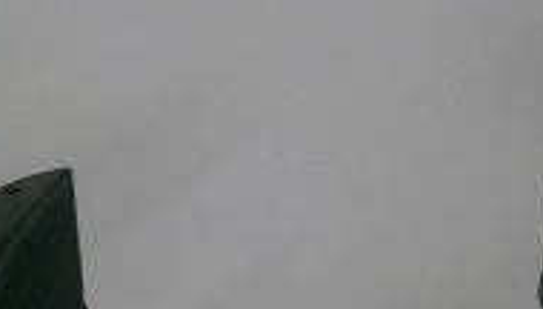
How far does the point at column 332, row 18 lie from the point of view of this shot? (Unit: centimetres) 27.8 cm
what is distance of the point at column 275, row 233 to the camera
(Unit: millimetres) 224 mm
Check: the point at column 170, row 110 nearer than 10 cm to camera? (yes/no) no
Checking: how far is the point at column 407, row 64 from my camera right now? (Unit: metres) 0.280 m
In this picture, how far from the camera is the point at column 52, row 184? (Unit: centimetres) 9.2 cm
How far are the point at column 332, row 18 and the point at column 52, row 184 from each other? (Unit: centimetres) 20.6 cm
